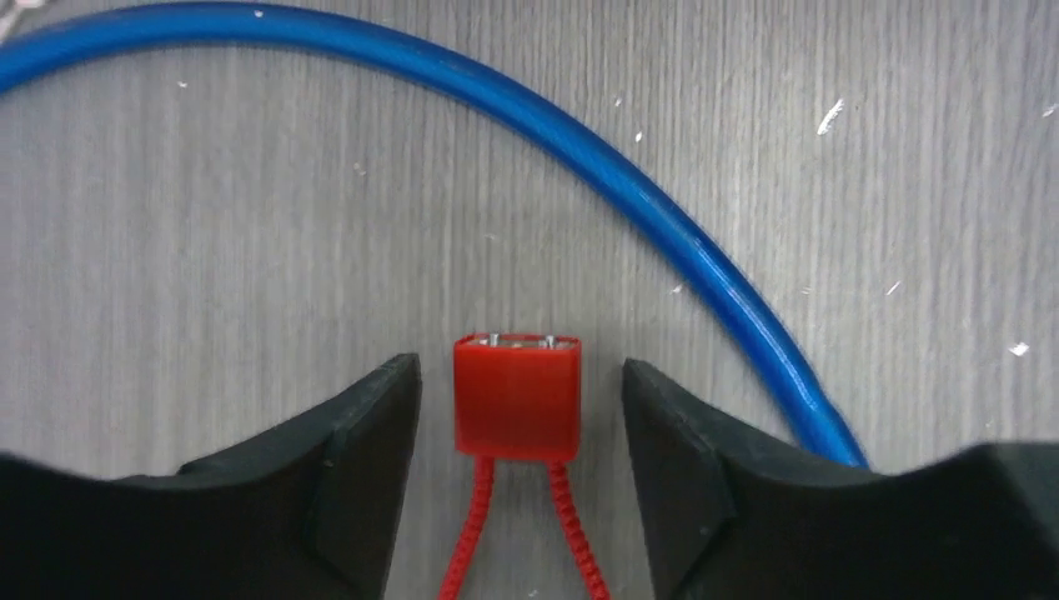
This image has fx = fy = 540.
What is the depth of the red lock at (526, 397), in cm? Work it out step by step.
True size ≈ 3.2 cm
Edge pixels: (455, 396), (579, 398)
Size in pixels = √((579 − 455)² + (398 − 396)²) = 124 px
Distance from the camera = focal length × true size / size in pixels = 540 × 3.2 / 124 = 13.9 cm
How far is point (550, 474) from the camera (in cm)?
15.0
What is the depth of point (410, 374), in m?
0.140
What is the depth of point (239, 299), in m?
0.177
